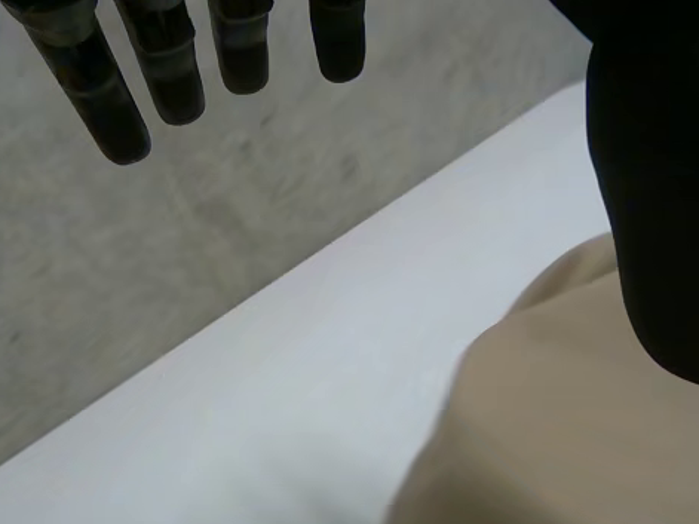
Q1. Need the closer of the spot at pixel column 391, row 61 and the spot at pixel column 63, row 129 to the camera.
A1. The spot at pixel column 63, row 129

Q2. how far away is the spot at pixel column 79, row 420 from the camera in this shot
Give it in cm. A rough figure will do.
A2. 57 cm

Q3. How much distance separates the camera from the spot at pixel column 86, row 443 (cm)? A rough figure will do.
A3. 52 cm

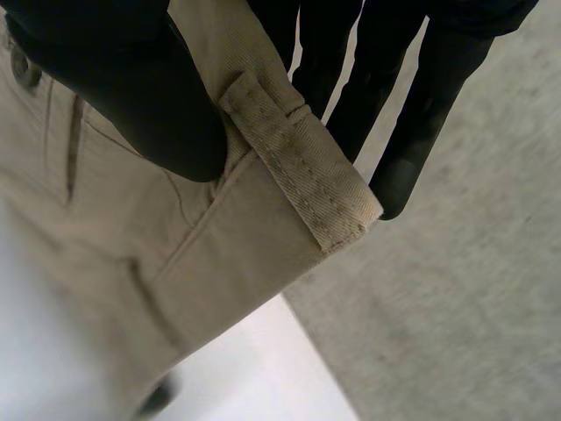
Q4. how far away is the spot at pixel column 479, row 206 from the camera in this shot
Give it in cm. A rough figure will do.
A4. 57 cm

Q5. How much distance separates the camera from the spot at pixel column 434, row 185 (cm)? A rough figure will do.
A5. 60 cm

